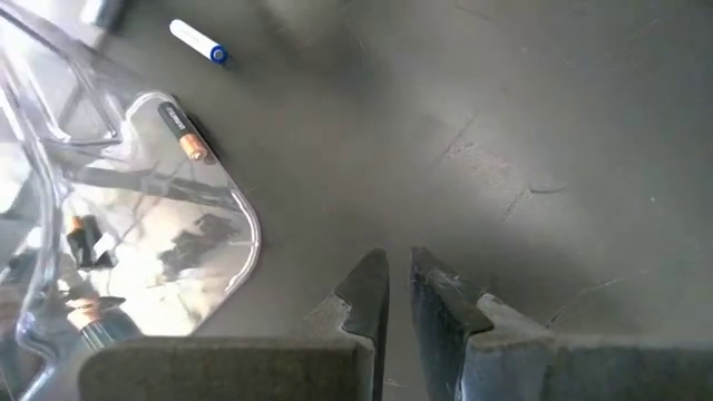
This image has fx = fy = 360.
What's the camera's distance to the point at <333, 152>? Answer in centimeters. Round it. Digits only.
18

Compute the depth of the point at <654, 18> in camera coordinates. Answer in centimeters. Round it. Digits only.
14

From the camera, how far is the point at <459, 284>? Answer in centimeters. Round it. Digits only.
8

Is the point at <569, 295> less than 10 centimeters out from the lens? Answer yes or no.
no

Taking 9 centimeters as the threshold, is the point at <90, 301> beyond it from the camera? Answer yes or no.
yes

